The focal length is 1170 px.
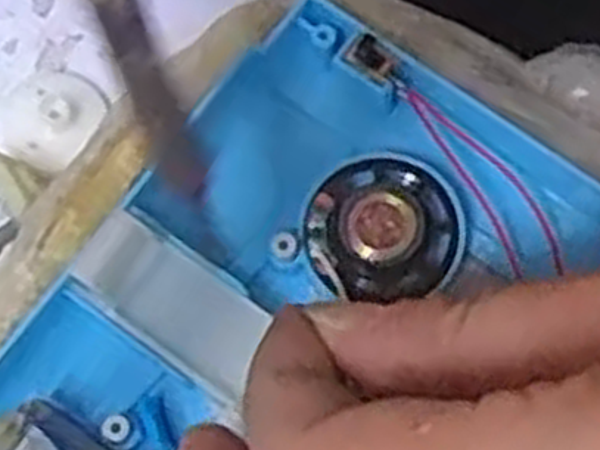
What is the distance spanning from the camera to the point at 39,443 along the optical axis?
19.8 centimetres

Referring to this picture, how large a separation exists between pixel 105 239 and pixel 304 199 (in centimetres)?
3.9

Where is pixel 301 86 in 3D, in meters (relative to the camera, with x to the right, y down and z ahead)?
(0.000, -0.027, 0.230)

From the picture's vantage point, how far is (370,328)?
178 millimetres

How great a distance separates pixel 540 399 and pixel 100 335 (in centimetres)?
10.2

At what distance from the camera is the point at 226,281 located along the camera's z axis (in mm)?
211

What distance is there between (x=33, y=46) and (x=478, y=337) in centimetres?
14.7

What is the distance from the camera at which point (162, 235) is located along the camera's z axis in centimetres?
21.3

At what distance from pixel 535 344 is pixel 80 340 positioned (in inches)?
3.56

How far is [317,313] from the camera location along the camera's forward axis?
18.2cm

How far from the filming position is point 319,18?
0.739ft

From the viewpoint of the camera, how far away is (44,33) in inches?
10.78

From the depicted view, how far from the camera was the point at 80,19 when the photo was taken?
27.4 centimetres

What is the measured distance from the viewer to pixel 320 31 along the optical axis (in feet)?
0.736

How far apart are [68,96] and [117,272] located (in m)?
0.063

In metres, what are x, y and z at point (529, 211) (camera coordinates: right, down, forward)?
(0.044, -0.002, 0.221)

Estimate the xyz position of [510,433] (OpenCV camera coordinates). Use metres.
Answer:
(0.025, 0.025, 0.138)

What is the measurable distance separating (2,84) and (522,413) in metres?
0.171
